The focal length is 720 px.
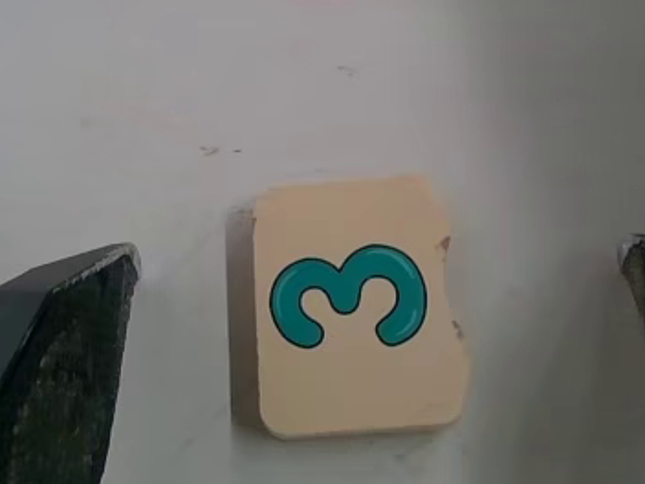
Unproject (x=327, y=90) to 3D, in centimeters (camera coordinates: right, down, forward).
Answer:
(0.1, -2.5, 11.6)

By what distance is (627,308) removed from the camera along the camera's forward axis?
10.0 centimetres

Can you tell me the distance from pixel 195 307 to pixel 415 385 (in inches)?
1.25

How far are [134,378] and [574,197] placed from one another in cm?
6.8

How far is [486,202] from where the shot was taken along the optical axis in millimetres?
107

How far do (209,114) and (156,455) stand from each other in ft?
0.171

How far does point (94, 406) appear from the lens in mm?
86

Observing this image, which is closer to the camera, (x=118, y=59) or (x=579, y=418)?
(x=579, y=418)

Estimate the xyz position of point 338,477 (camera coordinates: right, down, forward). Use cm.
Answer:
(0.2, 2.9, 9.2)

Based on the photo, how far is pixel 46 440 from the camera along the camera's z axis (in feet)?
0.231

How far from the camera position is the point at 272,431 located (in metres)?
0.093

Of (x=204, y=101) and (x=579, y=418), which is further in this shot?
(x=204, y=101)

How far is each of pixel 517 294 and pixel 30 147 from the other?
77 mm

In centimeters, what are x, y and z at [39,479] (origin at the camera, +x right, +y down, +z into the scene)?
(-2.6, 2.2, 6.9)

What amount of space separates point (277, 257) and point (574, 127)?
0.168 ft

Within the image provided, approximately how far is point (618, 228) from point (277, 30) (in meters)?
0.063

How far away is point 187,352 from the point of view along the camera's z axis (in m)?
0.098

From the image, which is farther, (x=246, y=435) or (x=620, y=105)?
(x=620, y=105)

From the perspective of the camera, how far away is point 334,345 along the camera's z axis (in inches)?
3.85

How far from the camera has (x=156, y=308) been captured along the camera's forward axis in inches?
3.98

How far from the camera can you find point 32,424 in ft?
0.221
